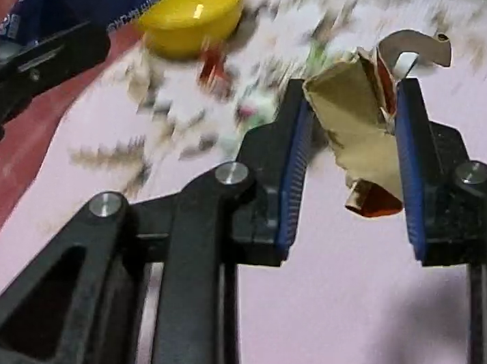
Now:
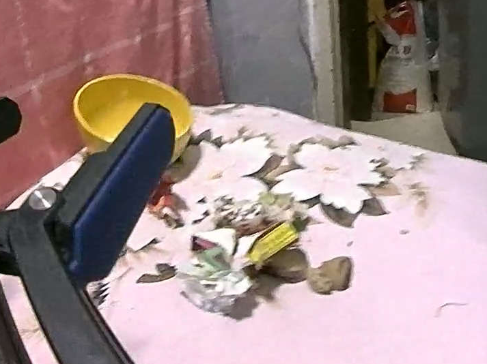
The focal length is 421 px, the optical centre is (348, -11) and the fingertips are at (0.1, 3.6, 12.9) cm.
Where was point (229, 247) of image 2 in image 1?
[271, 111]
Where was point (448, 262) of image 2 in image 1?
out of view
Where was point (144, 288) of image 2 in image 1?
[184, 166]
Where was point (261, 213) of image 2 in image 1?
[307, 71]
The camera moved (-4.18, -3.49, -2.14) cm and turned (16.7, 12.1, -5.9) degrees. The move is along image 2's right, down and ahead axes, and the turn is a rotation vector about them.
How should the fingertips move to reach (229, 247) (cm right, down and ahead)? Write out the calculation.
In image 1: (271, 111)
Lens distortion: too large to triangulate
Depth by eye ≈ 28.0 cm
Right of the camera ≈ -9.4 cm
Down from the camera ≈ 20.6 cm
Offset = (right, down, depth) - fingertips = (-9.4, 20.6, 28.0) - (0.1, 3.6, 12.9) = (-9.5, 17.0, 15.1) cm
Between the fingers? no
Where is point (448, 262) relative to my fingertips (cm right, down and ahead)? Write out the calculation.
In image 1: out of view, so can't triangulate
Depth by eye ≈ 28.2 cm
Right of the camera ≈ 8.2 cm
Down from the camera ≈ 22.3 cm
Offset = (right, down, depth) - fingertips = (8.2, 22.3, 28.2) - (0.1, 3.6, 12.9) = (8.1, 18.7, 15.3) cm
Between the fingers? no
